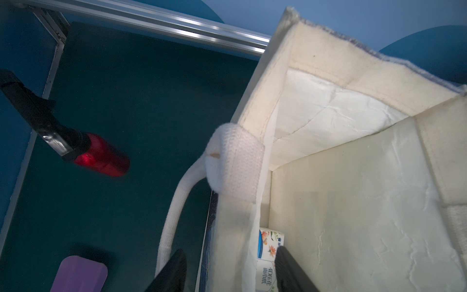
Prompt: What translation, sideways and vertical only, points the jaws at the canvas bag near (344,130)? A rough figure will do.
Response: Slide 121 mm right and 33 mm up.

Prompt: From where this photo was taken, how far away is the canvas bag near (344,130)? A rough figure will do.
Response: The camera is 173 mm from the canvas bag near (344,130).

